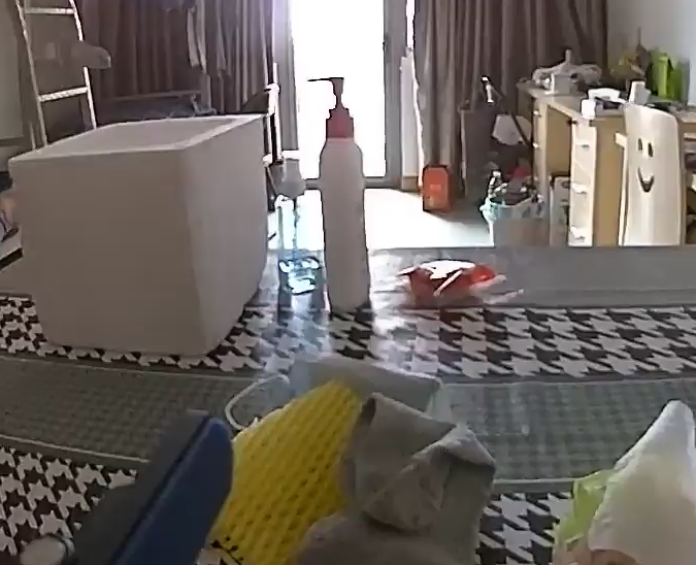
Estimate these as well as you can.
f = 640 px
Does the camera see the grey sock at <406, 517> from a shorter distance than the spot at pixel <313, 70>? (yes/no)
Yes
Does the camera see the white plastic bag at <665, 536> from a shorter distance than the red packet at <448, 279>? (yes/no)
Yes
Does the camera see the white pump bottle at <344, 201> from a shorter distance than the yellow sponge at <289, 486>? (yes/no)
No
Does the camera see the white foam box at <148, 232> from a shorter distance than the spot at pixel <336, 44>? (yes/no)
Yes
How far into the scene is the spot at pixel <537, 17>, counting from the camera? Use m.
3.644 m
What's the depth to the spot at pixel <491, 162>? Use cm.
347.5 cm
